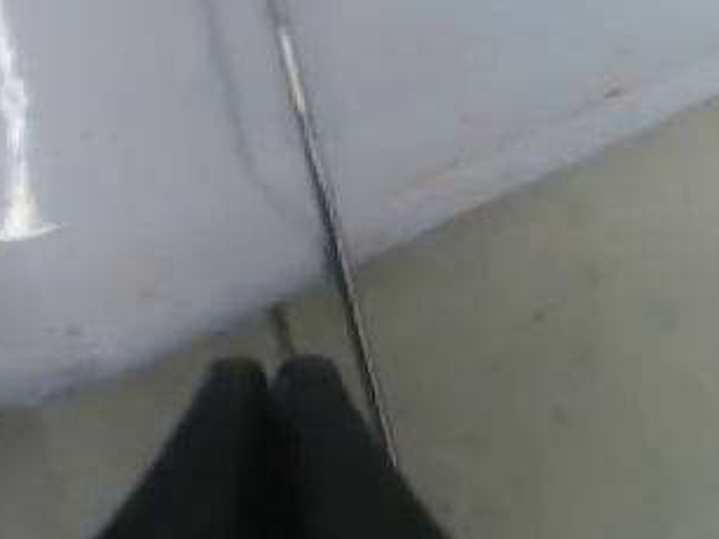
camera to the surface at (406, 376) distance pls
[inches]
7.5 inches
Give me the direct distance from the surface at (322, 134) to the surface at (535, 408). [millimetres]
67 millimetres
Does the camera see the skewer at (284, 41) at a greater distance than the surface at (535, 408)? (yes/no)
no
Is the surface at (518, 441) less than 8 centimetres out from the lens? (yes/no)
no
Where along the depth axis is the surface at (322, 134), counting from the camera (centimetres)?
17.3 centimetres
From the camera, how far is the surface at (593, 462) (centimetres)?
21.9 centimetres
